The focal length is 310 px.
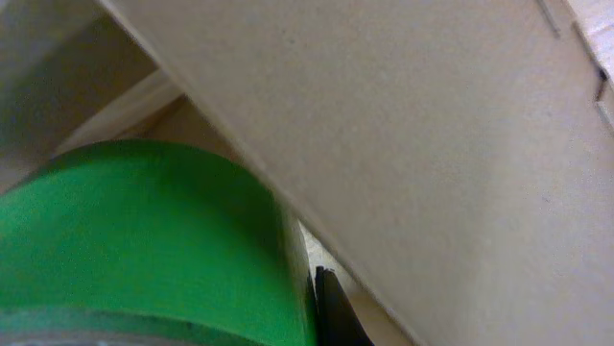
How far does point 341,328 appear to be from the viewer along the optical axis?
6.1cm

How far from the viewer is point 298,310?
0.217ft

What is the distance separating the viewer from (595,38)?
0.115 meters
